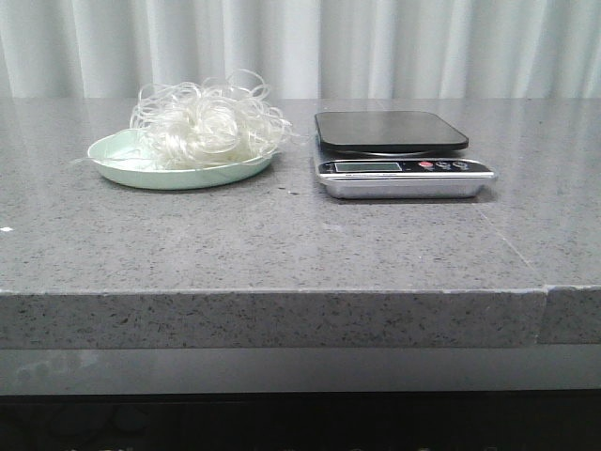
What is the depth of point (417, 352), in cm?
29.8
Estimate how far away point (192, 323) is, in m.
0.265
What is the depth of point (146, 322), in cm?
26.5
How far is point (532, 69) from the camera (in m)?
0.825
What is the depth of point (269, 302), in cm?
26.1
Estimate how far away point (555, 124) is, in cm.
91.8
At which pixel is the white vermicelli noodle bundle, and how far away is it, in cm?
(228, 119), 39.6 cm
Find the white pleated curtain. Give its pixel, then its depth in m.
(50, 49), 0.860 m
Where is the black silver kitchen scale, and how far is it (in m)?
(361, 155), 0.422 m
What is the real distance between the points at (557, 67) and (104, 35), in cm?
84.4
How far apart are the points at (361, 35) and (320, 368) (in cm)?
72.2
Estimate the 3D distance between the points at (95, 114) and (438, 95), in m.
0.636
